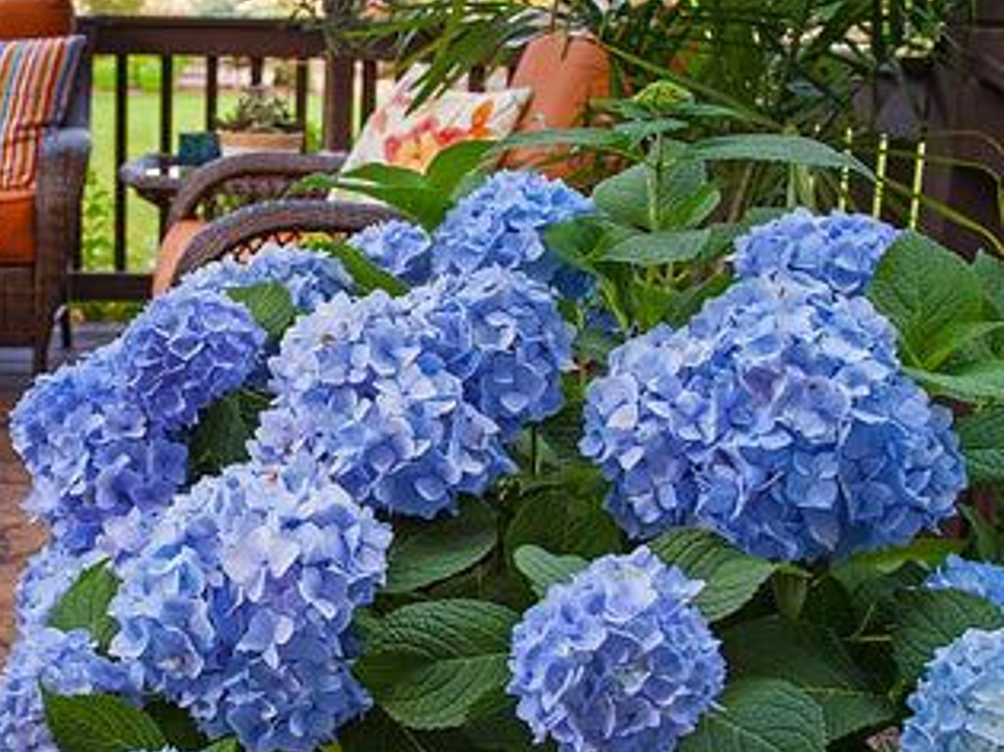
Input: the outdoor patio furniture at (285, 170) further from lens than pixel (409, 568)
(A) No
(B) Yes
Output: B
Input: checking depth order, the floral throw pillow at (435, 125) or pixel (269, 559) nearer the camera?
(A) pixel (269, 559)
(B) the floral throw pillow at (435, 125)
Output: A
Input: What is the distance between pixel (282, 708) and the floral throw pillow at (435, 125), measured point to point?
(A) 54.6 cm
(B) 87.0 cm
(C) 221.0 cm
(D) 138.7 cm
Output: C
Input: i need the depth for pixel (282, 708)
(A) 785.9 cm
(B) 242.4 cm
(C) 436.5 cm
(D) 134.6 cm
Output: B
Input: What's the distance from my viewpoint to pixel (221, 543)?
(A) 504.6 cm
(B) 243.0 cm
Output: B
